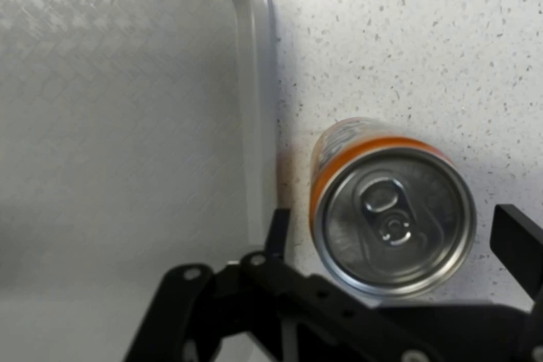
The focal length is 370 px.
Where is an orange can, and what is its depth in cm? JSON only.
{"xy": [392, 205], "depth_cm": 12.1}
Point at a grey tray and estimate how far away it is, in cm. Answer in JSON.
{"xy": [134, 96], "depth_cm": 20.7}
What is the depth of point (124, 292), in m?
0.235
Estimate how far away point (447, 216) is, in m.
0.123
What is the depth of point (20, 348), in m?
0.242
